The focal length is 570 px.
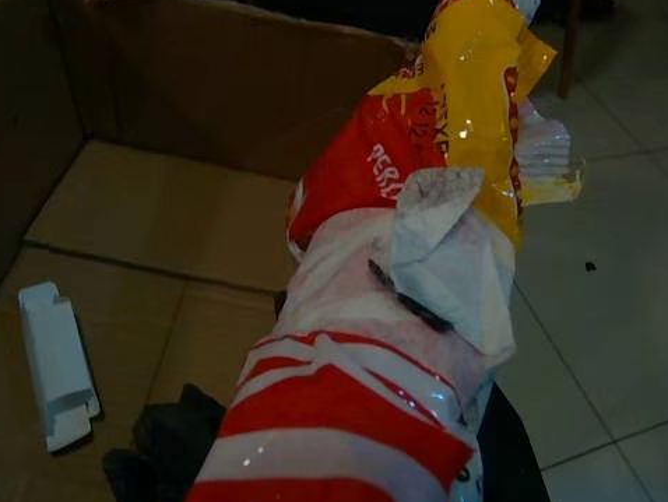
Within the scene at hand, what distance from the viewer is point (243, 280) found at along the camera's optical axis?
451 millimetres

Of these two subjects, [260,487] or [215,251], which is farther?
[215,251]

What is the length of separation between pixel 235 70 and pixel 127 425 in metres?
0.270

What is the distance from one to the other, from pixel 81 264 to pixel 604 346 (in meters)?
0.880

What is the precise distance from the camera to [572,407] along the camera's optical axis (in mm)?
927

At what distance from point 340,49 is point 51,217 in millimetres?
269

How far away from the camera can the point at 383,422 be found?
8.7 cm

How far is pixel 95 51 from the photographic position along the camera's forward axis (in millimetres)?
430

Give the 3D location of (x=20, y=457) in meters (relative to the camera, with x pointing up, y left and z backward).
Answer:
(-0.127, 0.193, -0.349)

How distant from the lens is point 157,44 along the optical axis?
42.2cm

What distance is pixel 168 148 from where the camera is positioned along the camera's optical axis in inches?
20.00

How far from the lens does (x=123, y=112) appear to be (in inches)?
18.84

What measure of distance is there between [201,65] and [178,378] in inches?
9.34

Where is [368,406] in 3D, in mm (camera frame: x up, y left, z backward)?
(-24, -5, -88)

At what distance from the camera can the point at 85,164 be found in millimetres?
494

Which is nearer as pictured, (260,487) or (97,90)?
(260,487)

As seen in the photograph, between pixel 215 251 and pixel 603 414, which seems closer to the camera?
pixel 215 251

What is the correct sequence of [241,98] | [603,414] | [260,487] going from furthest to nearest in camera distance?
[603,414], [241,98], [260,487]

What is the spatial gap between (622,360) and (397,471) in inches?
40.67

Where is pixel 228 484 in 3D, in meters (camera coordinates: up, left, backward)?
(-0.034, 0.015, -0.083)

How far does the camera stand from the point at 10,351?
388 mm

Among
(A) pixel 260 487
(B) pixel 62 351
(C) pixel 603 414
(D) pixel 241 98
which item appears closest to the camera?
(A) pixel 260 487

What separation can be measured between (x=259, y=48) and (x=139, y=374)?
25.3 centimetres
